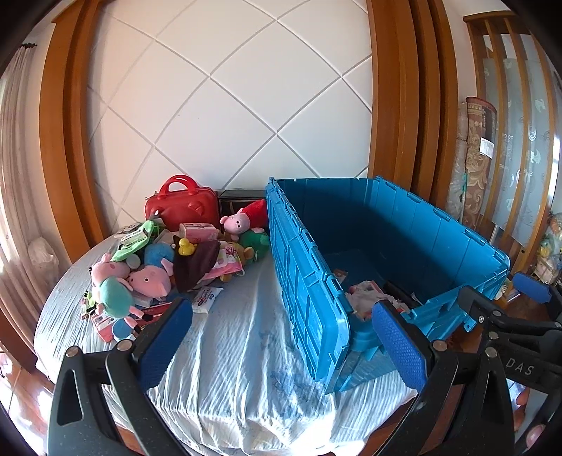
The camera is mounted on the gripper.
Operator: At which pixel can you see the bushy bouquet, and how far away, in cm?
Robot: not found
